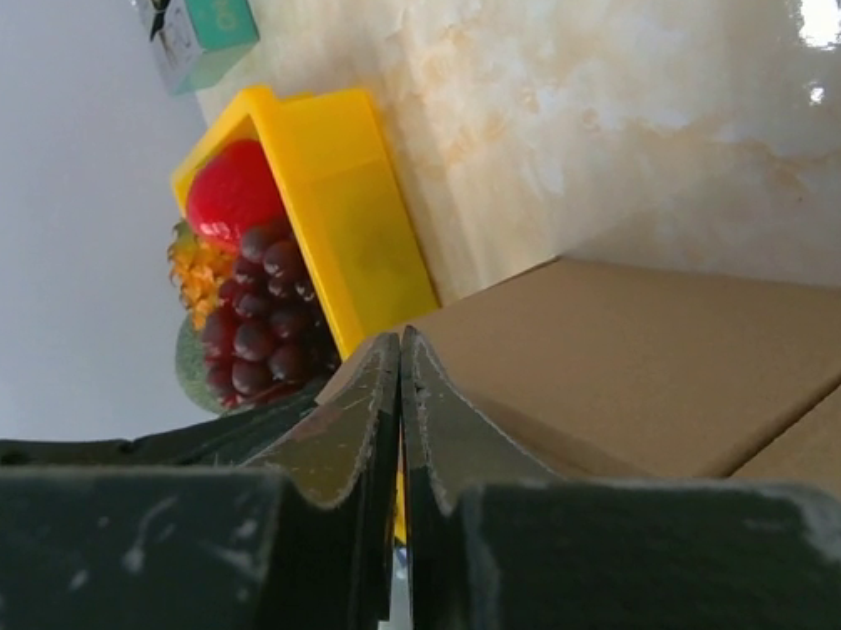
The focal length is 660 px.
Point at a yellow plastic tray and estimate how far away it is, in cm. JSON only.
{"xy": [321, 141], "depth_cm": 31.3}
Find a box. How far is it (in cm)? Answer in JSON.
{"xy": [617, 370], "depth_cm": 14.9}
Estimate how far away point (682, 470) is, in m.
0.11
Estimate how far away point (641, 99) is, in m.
0.18
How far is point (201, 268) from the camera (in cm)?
44.1
